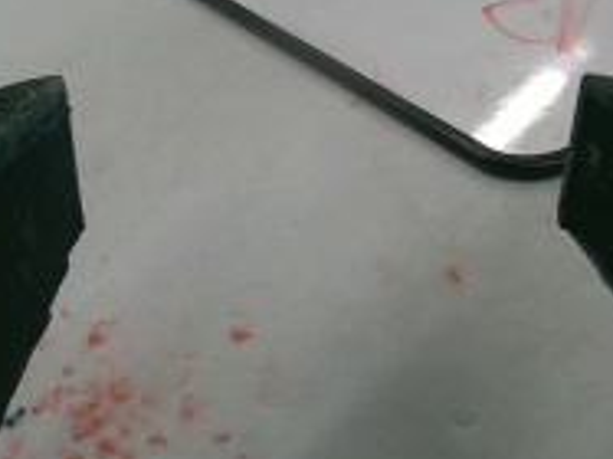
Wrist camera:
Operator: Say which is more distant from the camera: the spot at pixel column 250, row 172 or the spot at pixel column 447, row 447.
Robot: The spot at pixel column 250, row 172 is the farther one.
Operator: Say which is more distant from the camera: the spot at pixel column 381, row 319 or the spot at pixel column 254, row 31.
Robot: The spot at pixel column 254, row 31 is the farther one.
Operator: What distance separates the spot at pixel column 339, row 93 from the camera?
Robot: It's roughly 17.9 centimetres from the lens.
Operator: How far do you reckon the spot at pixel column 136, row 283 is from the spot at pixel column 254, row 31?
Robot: My estimate is 8.0 centimetres.
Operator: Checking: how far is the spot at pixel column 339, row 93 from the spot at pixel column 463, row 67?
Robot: approx 3.1 centimetres
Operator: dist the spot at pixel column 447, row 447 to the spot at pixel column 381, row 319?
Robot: My estimate is 2.7 centimetres.
